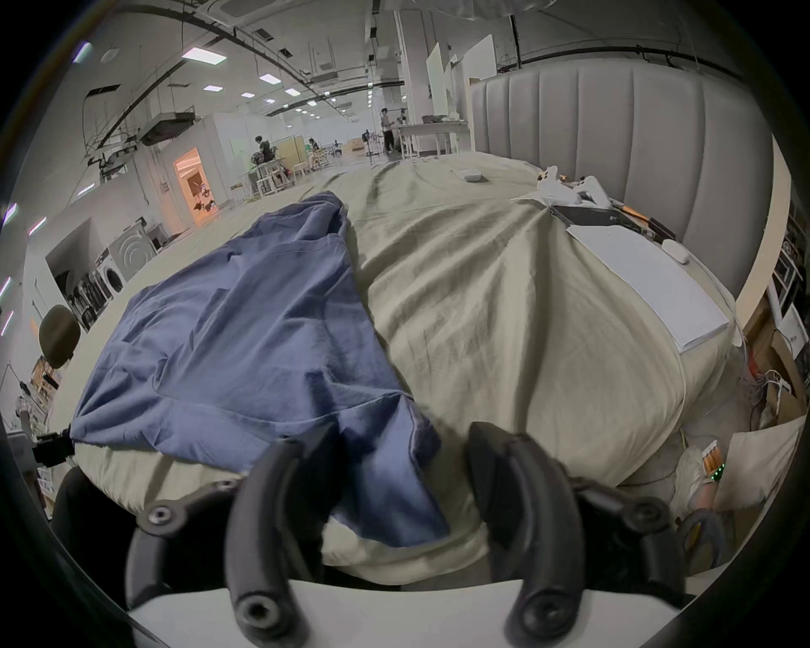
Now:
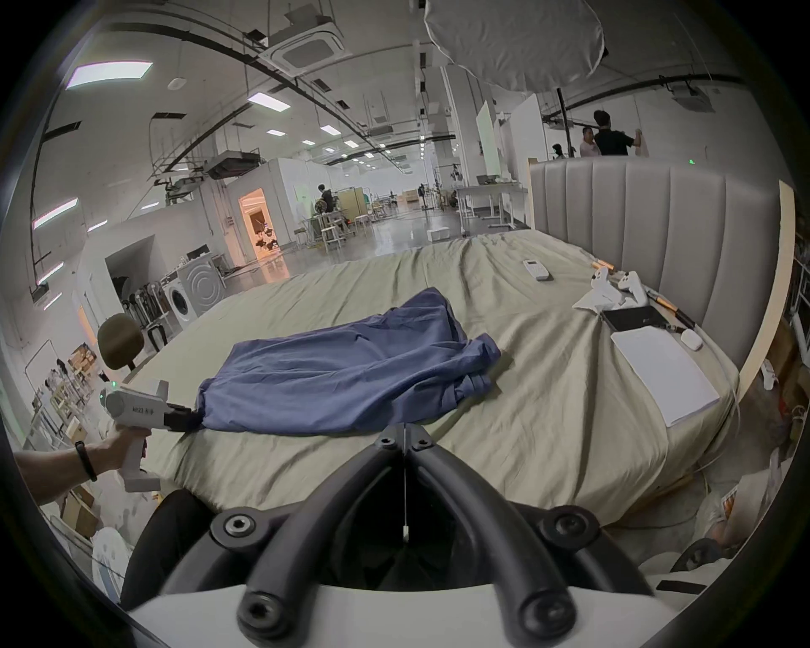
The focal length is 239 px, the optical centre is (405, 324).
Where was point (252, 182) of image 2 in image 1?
[187, 143]
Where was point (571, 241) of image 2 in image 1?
[515, 157]
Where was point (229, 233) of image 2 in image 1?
[165, 200]
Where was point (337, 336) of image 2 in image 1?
[210, 260]
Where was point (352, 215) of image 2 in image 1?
[291, 163]
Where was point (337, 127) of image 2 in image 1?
[278, 75]
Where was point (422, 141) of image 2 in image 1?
[369, 87]
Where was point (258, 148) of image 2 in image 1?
[193, 106]
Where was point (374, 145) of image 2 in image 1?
[318, 92]
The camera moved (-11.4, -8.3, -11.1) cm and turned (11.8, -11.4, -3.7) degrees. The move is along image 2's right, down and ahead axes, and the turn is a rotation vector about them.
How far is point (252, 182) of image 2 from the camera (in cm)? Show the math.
In image 1: (187, 143)
Lens distortion: too large to triangulate
Depth ≈ 552.8 cm
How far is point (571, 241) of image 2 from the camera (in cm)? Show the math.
In image 1: (515, 157)
Lens distortion: too large to triangulate
Depth ≈ 75.5 cm
